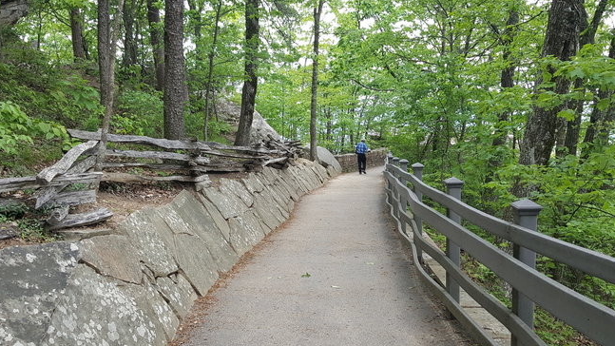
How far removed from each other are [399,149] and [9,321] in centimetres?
1487

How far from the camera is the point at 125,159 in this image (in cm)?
689

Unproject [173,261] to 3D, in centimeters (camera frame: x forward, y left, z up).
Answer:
(450, 156, -104)

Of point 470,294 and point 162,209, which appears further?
point 162,209

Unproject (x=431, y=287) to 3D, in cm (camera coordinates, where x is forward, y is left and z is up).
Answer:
(456, -140, -130)

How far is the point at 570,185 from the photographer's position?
551cm

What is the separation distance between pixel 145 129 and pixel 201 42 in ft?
8.75

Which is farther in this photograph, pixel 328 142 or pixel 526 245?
pixel 328 142

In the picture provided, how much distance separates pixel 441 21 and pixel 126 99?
36.5ft

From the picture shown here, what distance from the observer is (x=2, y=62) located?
8102 mm

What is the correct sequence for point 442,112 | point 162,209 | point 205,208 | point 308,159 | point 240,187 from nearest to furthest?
point 162,209 → point 205,208 → point 240,187 → point 442,112 → point 308,159

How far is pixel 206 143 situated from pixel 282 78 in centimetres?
486

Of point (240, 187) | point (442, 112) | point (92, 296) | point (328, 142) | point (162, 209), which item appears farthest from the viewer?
point (328, 142)

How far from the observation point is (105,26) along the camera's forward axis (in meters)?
9.51

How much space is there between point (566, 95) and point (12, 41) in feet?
41.9

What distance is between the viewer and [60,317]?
2.68m

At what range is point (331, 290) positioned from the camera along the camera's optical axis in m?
4.90

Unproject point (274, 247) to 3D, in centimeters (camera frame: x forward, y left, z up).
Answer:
(705, 61, -134)

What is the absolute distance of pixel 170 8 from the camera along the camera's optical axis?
23.9 feet

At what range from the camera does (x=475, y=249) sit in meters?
3.36

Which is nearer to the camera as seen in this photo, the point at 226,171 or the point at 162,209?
the point at 162,209

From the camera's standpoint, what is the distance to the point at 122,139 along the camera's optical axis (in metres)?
5.21

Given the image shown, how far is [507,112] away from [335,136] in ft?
82.7
